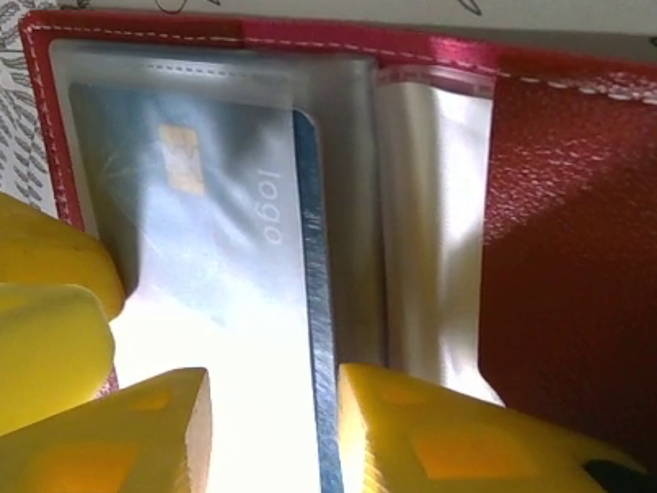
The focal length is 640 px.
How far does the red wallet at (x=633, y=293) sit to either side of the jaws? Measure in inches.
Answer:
right: 1.5
